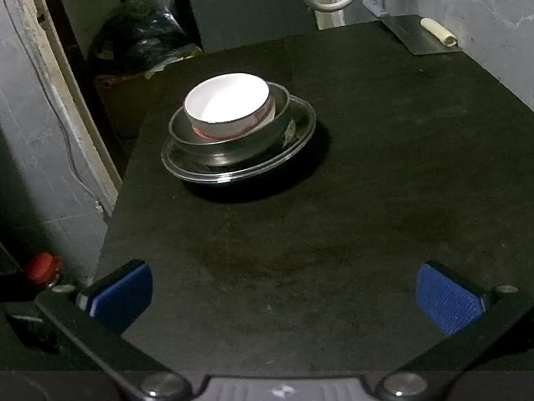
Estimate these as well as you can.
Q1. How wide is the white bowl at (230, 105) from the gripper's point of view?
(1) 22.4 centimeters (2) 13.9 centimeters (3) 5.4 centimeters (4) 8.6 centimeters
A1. 4

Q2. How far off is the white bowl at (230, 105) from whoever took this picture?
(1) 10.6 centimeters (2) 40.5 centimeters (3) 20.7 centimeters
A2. 2

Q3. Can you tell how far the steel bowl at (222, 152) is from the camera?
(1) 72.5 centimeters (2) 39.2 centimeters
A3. 2

